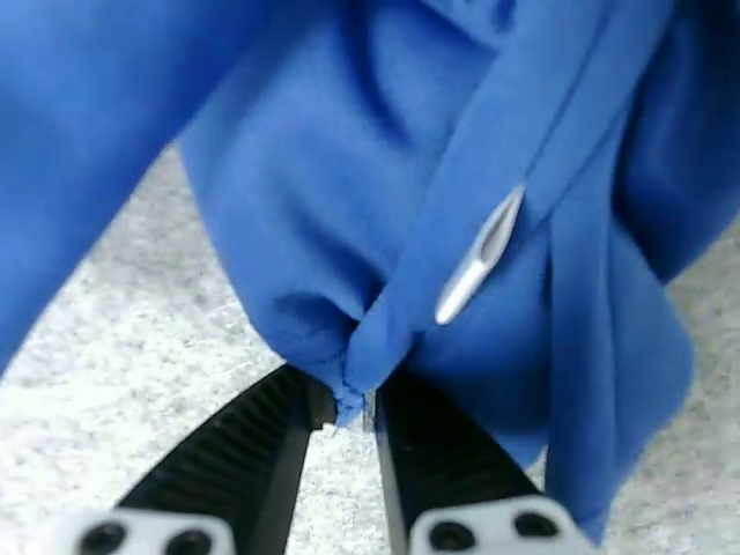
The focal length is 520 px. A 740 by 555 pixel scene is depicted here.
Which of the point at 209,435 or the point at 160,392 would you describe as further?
the point at 160,392

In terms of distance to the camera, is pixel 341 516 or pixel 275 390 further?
pixel 341 516

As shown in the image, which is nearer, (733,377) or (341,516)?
(733,377)

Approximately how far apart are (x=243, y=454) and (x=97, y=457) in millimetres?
67

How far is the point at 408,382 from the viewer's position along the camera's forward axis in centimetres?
11.4

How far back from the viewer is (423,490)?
0.275 feet

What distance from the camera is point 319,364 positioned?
0.373ft

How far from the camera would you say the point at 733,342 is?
0.351ft

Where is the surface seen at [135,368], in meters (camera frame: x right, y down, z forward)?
(-0.050, 0.022, 0.119)

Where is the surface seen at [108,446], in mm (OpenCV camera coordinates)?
(-63, 44, 134)

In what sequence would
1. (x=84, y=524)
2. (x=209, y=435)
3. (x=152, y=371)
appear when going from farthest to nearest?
(x=152, y=371), (x=209, y=435), (x=84, y=524)

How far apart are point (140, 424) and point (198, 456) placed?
0.05 m

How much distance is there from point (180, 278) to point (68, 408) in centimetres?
5.0

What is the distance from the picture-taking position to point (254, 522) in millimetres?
78

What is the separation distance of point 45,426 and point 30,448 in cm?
1.1

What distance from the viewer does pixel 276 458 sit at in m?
0.09

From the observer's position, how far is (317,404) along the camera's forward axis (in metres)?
0.12

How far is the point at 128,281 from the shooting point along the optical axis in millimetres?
108

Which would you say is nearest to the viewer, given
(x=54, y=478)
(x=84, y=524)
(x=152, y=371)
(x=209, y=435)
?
(x=84, y=524)

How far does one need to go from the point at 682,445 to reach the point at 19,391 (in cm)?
15.8

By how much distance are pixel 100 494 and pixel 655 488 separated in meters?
0.15

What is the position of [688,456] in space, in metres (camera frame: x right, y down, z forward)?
(0.080, 0.045, 0.128)

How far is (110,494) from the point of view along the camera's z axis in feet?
0.47
